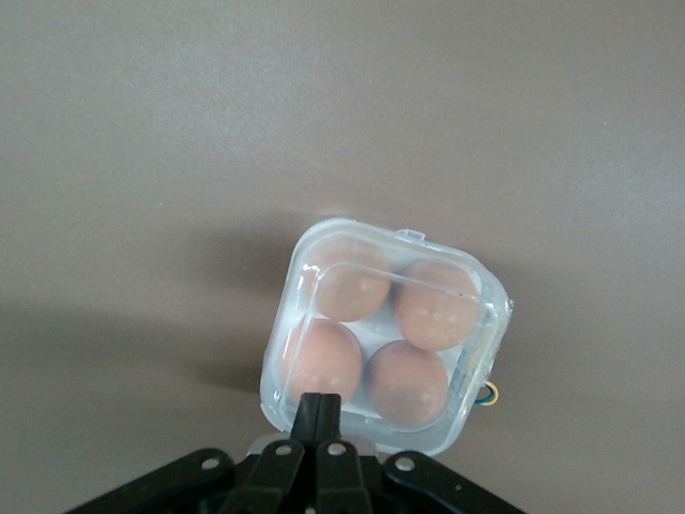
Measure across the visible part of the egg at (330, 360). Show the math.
Physical size ≈ 3.9 cm
Edges: (283, 360), (362, 360)
Size in pixels = 362 - 283 = 79 px
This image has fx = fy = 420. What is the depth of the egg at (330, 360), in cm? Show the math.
Depth = focal length × physical size / size in pixels = 420 × 3.9 / 79 = 20.7 cm
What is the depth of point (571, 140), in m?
0.231
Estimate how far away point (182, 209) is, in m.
0.218
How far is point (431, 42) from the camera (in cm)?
21.2
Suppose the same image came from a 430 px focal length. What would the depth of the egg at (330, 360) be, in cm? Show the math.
Depth = focal length × physical size / size in pixels = 430 × 3.9 / 79 = 21.2 cm
